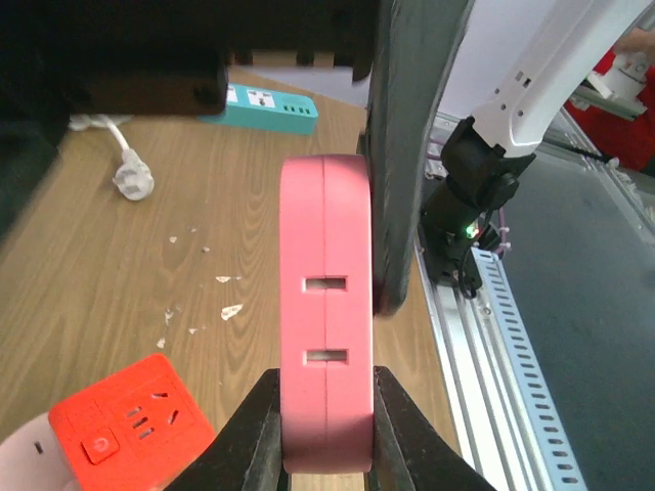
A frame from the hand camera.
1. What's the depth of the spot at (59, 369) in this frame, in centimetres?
27.8 centimetres.
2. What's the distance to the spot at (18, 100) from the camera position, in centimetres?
10.4 centimetres.
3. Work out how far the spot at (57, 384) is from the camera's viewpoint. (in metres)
0.273 metres.
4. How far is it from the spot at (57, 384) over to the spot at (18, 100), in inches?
9.4 inches.
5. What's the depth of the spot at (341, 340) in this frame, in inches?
2.7 inches.
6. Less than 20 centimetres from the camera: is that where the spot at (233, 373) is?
No.
